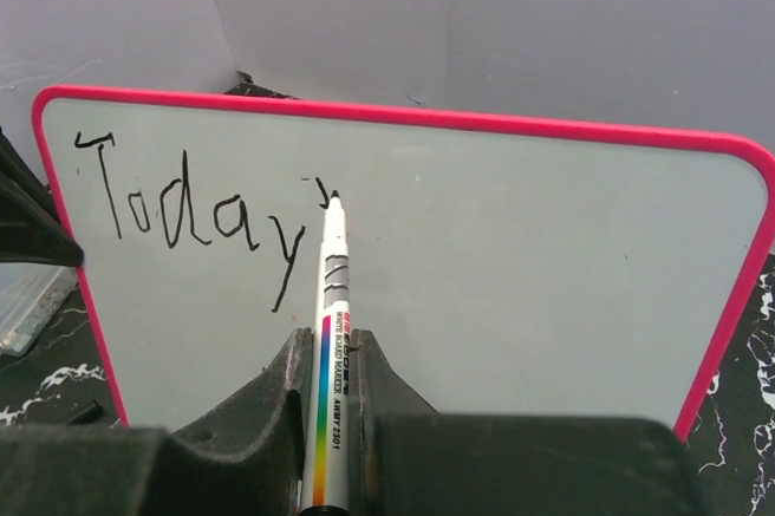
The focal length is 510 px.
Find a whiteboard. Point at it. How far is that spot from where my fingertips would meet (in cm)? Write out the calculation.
Where the fingertips would meet: at (332, 341), depth: about 14.9 cm
Whiteboard: at (559, 240), depth: about 20.8 cm
Forward = object depth - fingertip depth = 20.8 - 14.9 = 5.9 cm
Right of the fingertips: about 8.9 cm
Down from the fingertips: about -3.4 cm
Distance = sqrt(forward^2 + right^2 + down^2) = sqrt(5.9^2 + 8.9^2 + (-3.4)^2) = 11.2 cm
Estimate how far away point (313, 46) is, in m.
0.733
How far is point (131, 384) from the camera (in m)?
0.358
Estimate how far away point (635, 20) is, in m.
0.463
